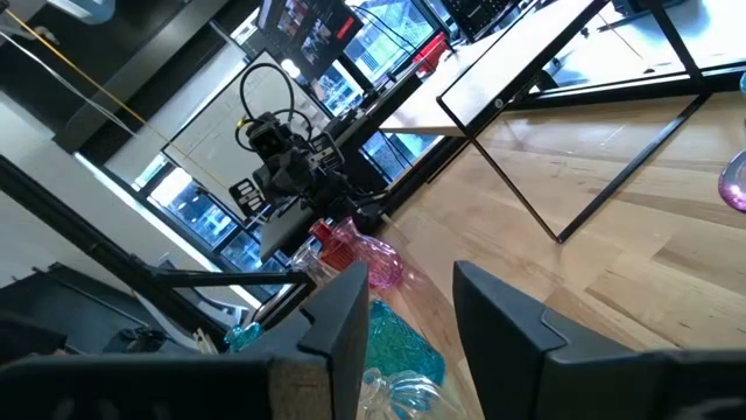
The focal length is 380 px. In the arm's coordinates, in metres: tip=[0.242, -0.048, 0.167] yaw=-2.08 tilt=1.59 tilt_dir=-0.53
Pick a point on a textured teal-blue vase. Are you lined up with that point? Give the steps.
Textured teal-blue vase: pixel (400, 351)
Where the gripper would land if lowered vertically: below the image
Error right in the image: about -0.106 m
Error up in the image: about 0.170 m
Image right, in the arm's axes = (cos(yaw), sin(yaw)) = (cos(-2.08), sin(-2.08)) = (-0.487, -0.873)
Image up, in the arm's axes = (-sin(yaw), cos(yaw)) = (0.873, -0.487)
Move = error right * image right + error up * image up = -0.106 * (-0.487, -0.873) + 0.170 * (0.873, -0.487) = (0.200, 0.010) m
Goal = tip + move = (0.242, -0.048) + (0.200, 0.010) = (0.442, -0.038) m
Length of the move = sqrt(0.200^2 + 0.010^2) = 0.200 m
Lined up (within 0.02 m)? 0.200 >= 0.02, so no
